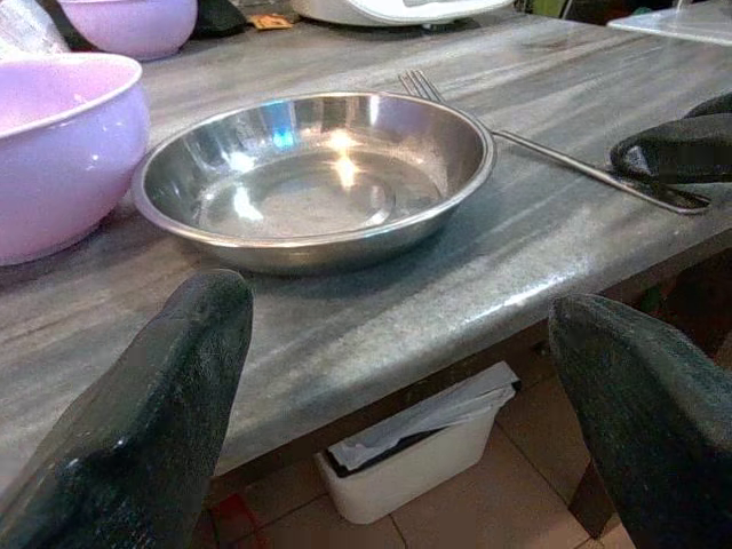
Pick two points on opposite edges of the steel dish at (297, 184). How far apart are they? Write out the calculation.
Actual size ≈ 14.5 cm
Edges: (143, 214), (493, 148)
Size in pixels = √((493 - 143)² + (214 - 148)²) = 356 px
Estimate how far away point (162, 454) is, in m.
0.061
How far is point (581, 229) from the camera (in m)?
0.196
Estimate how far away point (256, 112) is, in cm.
25.0
